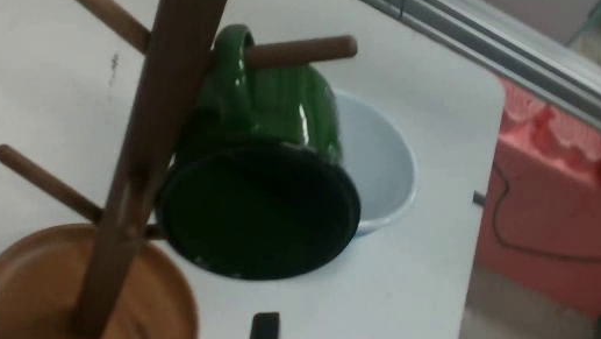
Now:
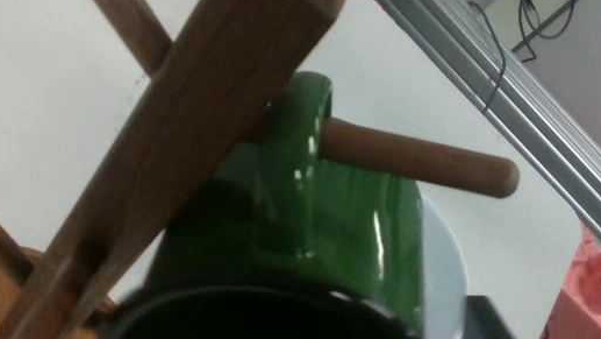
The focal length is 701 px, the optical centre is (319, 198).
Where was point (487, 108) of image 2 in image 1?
[402, 13]
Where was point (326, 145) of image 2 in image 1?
[250, 61]
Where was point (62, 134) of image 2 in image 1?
[68, 138]
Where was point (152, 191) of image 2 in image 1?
[163, 122]
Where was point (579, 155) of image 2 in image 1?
[492, 28]
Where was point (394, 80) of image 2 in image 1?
[313, 15]
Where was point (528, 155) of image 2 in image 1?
[448, 42]
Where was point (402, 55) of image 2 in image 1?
out of view
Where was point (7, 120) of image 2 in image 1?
[24, 140]
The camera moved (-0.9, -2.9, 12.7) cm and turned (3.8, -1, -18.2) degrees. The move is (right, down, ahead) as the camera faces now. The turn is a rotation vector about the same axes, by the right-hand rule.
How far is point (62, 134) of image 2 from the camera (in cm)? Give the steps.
Same point in image 1: (68, 138)
Lens distortion: small
With the camera's turn undone = (68, 138) rotated by (-3.8, 1, 18.2) degrees = (107, 112)
Shift in x = 107 − 62 = 45 px
Pixels from centre = 107 − 319 = -212 px
Depth = (focal length × move right − pixels from centre × move ahead) / shift = (701 × (-0.9) − (-212) × 12.7) / 45 = (-630.9 − (-2692.4)) / 45 = 2061.5 / 45 = 45.8 cm
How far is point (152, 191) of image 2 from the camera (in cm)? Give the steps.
Same point in image 1: (163, 122)
Lens distortion: small
With the camera's turn undone = (163, 122) rotated by (-3.8, 1, 18.2) degrees = (201, 126)
Shift in y = 126 − 191 = -65 px
Pixels from centre = 126 − 198 = -72 px
Depth = (focal length × move down − pixels from centre × move ahead) / shift = (701 × (-2.9) − (-72) × 12.7) / (-65) = (-2032.9 − (-914.4)) / (-65) = -1118.5 / (-65) = 17.2 cm
